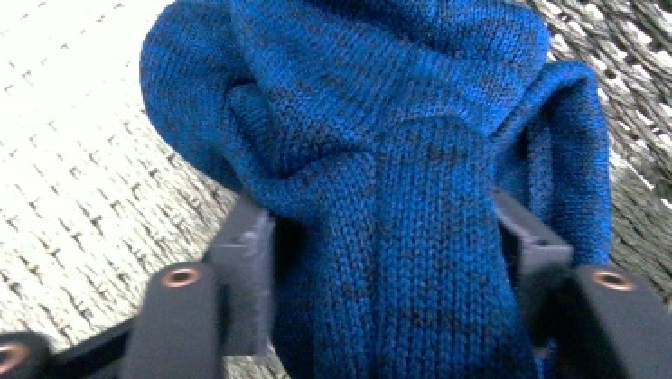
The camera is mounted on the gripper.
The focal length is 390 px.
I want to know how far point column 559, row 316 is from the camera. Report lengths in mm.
71 millimeters.
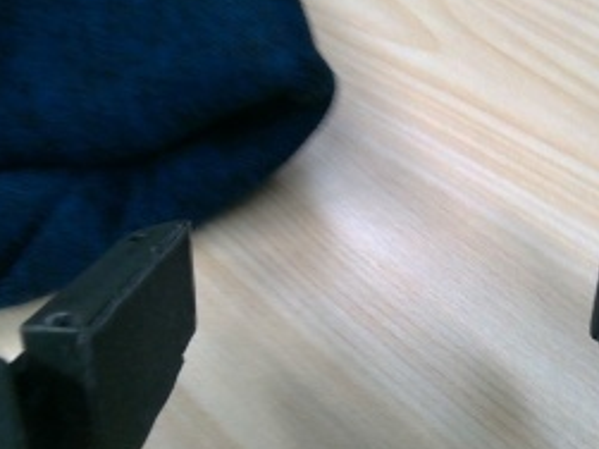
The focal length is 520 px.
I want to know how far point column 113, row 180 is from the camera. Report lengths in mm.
143 millimeters.
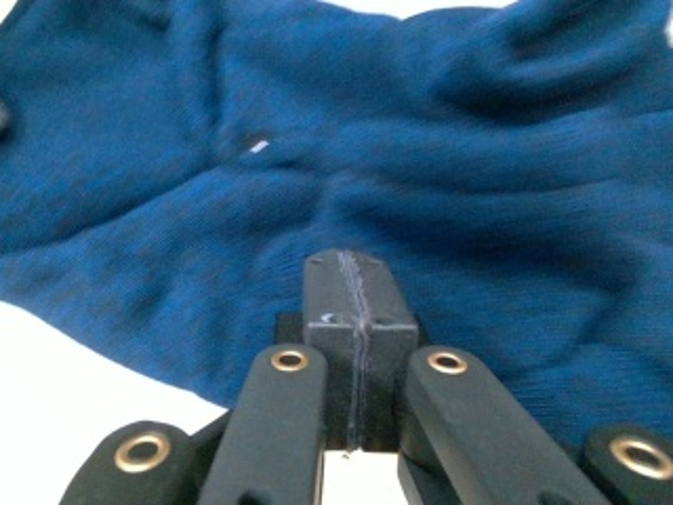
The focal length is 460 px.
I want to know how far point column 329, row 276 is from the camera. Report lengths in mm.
90 millimeters.
